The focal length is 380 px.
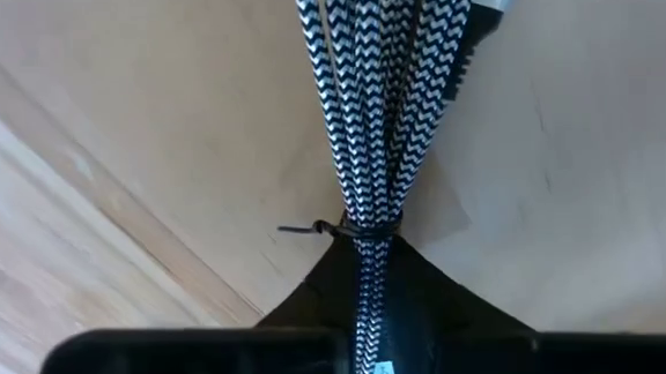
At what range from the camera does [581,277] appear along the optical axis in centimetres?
11.2

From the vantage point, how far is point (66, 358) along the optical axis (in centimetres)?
3.4

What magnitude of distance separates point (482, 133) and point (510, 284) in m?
0.053

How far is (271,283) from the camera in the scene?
11.0 centimetres

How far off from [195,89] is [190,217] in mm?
34

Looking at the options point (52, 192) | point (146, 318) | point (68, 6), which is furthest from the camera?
point (146, 318)

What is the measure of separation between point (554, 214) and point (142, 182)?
0.354 feet

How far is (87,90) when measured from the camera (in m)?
0.081

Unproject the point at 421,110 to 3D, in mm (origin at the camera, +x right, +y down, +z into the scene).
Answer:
(19, -16, 79)

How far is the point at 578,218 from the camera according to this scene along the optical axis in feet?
0.332

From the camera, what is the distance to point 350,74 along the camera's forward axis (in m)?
0.075

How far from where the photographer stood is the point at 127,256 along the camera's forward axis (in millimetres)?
104

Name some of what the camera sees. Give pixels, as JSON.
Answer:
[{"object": "black-and-white cable", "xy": [367, 122]}]

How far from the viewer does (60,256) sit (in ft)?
0.341

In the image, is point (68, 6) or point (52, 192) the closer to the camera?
point (68, 6)

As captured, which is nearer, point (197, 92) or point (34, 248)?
point (197, 92)

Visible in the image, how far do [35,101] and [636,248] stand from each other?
16.0cm

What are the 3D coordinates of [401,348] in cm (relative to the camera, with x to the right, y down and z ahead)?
(1.4, 3.3, 7.6)
